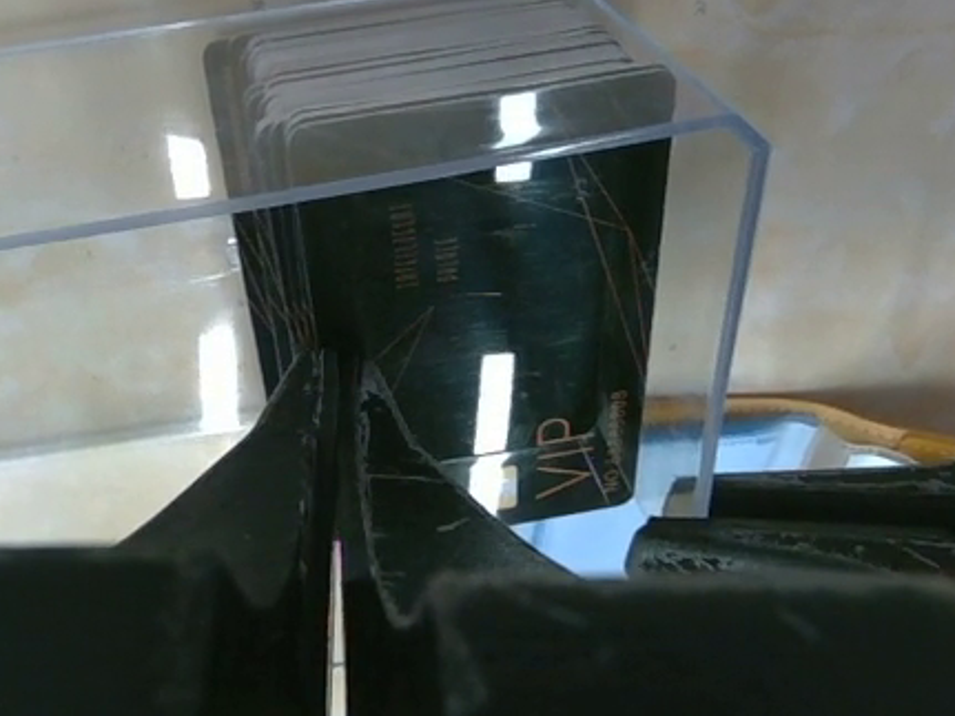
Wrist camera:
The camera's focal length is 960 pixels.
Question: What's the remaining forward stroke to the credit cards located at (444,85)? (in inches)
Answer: 0.9 inches

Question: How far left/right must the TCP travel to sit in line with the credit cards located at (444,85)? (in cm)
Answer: 1.5 centimetres to the right

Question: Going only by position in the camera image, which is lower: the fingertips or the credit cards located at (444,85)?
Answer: the fingertips

